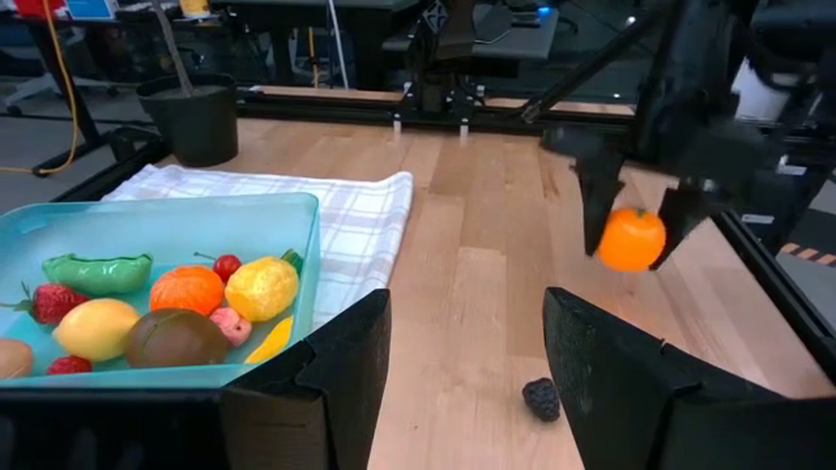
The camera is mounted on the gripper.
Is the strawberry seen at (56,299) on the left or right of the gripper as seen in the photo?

left

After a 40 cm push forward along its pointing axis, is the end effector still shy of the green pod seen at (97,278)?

no

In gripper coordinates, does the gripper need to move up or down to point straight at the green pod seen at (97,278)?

down

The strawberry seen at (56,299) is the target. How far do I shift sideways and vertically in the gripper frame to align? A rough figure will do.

29 cm left, 10 cm down

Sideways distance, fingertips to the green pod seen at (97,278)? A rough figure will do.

28 cm left

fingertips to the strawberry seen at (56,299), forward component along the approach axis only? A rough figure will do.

roughly 19 cm

